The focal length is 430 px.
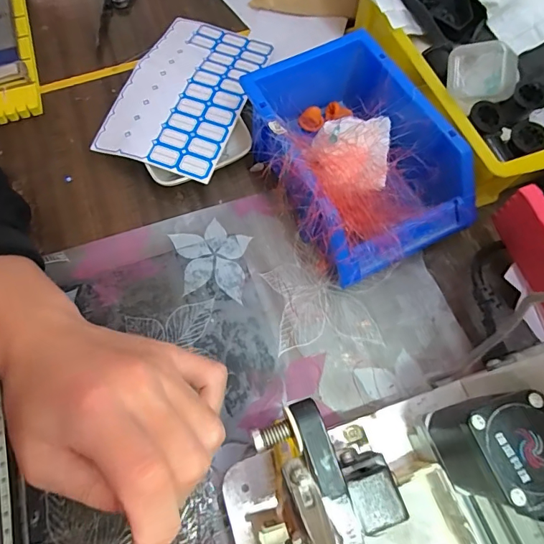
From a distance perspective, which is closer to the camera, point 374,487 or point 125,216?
point 374,487

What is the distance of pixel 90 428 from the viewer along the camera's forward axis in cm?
17.7

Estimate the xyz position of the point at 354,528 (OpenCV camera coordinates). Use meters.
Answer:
(0.031, 0.102, 0.197)

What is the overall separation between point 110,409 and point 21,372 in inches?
2.52

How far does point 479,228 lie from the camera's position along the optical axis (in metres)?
0.389

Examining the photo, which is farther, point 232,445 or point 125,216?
point 125,216

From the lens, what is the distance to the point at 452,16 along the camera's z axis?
0.399m

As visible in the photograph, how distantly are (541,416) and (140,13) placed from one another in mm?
524

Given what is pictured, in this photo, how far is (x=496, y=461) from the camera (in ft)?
0.735

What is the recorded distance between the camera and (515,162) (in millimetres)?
325

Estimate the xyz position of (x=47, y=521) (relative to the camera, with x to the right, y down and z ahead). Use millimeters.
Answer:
(-150, 161, 294)

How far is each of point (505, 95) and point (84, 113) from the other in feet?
1.255

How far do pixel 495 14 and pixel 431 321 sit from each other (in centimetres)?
27.4

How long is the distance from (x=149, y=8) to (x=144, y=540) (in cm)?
52.1

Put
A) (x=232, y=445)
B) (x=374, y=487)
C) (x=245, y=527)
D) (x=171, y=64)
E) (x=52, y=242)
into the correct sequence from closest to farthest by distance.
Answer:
(x=374, y=487), (x=245, y=527), (x=232, y=445), (x=52, y=242), (x=171, y=64)

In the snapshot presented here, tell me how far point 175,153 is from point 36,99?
0.173 meters

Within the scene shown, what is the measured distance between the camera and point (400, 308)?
1.181 ft

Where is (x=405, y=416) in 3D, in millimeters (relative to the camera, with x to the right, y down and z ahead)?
(86, 92, 314)

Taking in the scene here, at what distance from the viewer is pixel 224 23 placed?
0.449 m

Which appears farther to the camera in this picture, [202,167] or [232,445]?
[202,167]

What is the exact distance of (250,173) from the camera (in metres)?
0.392

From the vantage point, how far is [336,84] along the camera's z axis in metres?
0.387

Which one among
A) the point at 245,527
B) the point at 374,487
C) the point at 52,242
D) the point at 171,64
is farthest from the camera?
the point at 171,64
